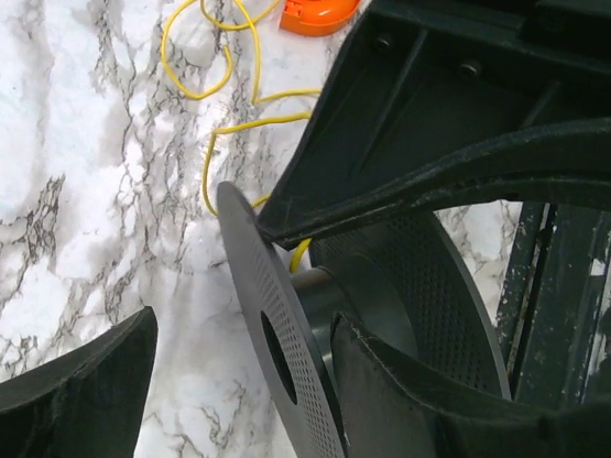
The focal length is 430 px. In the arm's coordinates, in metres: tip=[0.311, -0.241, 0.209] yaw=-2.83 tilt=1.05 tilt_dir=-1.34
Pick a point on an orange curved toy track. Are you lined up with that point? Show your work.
Orange curved toy track: pixel (306, 17)
Where the gripper would land if lowered vertically: (221, 334)
Offset right in the picture ≈ 0.067 m
Offset up in the picture ≈ 0.263 m
Picture right, in the arm's axes = (cos(yaw), sin(yaw)) = (cos(-2.83), sin(-2.83)) = (-0.952, -0.307)
Picture up, in the arm's axes = (-sin(yaw), cos(yaw)) = (0.307, -0.952)
Move = offset right × picture right + offset up × picture up = 0.067 × (-0.952, -0.307) + 0.263 × (0.307, -0.952) = (0.017, -0.271) m
Goal = tip + move = (0.311, -0.241) + (0.017, -0.271) = (0.328, -0.512) m
Distance to move = √(0.017² + (-0.271)²) = 0.272 m
Lined up (within 0.02 m)? 0.272 ≥ 0.02, so no
